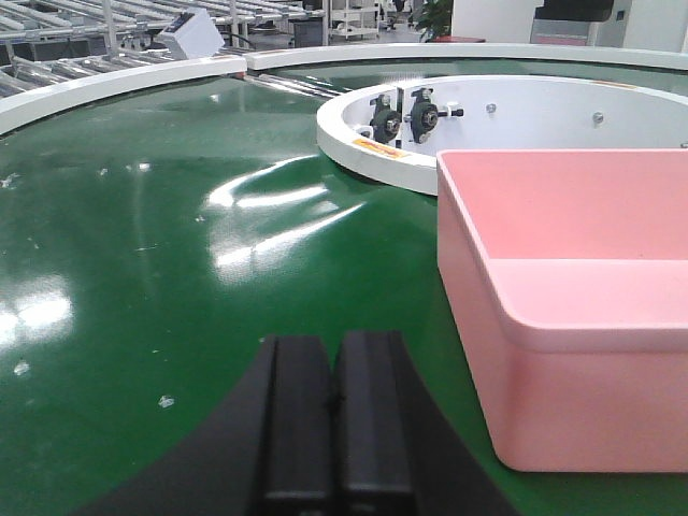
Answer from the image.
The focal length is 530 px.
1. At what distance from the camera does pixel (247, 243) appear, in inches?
20.4 in.
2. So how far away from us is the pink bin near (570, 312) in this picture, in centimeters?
39.9 cm.
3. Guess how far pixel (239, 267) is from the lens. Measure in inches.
18.7 in.
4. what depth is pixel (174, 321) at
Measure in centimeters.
40.1 cm.
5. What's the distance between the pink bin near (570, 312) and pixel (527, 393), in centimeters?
17.1 cm.
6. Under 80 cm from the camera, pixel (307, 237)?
Yes.
